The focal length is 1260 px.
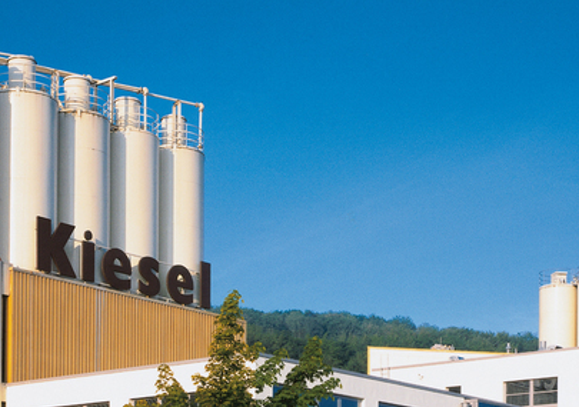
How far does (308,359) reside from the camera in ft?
91.4

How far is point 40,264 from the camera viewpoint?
59391mm

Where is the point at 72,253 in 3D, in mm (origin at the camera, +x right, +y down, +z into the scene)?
(-10879, 2507, 62860)

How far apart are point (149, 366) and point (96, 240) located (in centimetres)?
2306

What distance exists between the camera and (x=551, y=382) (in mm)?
63133

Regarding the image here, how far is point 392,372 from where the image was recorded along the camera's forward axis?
70.1m

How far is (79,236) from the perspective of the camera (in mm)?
63606

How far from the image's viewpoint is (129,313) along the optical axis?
53.0 meters

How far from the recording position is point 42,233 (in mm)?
60099

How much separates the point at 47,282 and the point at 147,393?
9776 mm

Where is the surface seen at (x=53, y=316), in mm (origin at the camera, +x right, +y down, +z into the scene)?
(-9309, 4455, 49401)

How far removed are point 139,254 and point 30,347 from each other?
772 inches

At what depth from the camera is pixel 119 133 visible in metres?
70.5

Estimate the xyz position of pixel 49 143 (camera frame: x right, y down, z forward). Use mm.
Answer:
(-12052, -3001, 63257)

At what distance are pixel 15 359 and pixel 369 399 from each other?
13.7m

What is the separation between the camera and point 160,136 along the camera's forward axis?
75.2 metres
